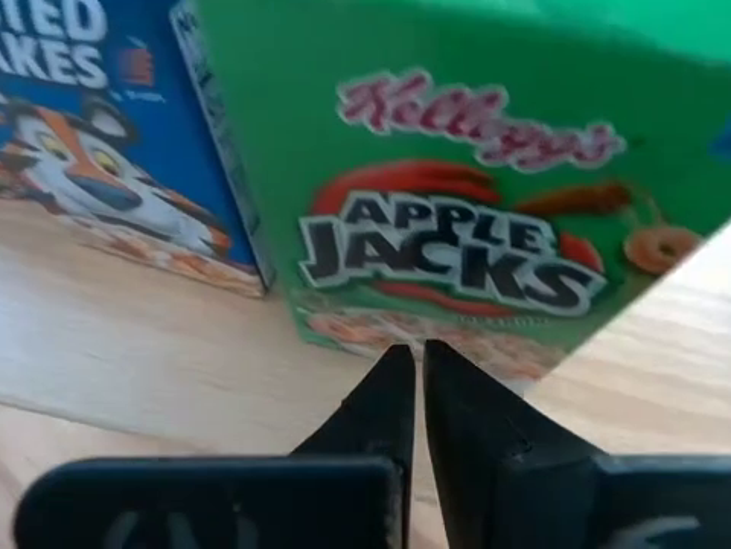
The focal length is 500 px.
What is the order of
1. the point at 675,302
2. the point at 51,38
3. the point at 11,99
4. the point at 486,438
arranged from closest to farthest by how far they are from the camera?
1. the point at 486,438
2. the point at 51,38
3. the point at 11,99
4. the point at 675,302

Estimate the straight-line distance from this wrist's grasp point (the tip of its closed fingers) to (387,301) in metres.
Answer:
0.015

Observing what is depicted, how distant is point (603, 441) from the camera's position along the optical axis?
5.80 inches

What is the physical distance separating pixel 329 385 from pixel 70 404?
0.079m

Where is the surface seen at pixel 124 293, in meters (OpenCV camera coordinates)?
(-0.081, 0.006, 0.168)

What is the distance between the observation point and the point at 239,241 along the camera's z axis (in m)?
0.133

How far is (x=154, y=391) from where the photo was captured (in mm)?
153

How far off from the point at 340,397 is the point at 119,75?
4.09 inches

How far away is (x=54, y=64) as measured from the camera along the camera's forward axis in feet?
0.300

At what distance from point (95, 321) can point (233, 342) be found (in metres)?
0.047

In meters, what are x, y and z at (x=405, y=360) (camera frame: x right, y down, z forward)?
(0.007, 0.016, 0.091)

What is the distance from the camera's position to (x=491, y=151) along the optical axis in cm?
6.3

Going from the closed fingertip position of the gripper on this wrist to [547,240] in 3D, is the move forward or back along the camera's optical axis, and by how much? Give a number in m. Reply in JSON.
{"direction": "back", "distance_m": 0.032}

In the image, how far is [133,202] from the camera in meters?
0.129

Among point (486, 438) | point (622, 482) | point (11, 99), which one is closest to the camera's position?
point (622, 482)

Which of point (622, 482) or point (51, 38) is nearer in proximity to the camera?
point (622, 482)

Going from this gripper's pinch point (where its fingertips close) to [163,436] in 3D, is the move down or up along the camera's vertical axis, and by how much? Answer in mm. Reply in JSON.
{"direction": "down", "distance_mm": 29}

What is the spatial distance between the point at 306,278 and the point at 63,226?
4.62 inches

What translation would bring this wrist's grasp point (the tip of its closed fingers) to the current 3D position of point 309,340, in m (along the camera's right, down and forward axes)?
(-0.030, 0.002, 0.049)

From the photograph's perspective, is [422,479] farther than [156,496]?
Yes

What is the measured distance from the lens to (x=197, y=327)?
16.3 centimetres

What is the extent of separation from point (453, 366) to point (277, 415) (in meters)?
0.080

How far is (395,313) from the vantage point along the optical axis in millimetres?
118

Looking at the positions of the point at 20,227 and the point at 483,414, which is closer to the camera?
the point at 483,414

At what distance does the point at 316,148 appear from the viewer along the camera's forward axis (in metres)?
0.072

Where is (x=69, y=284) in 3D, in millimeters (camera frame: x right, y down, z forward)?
(-101, 3, 169)

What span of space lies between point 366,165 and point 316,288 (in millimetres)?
51
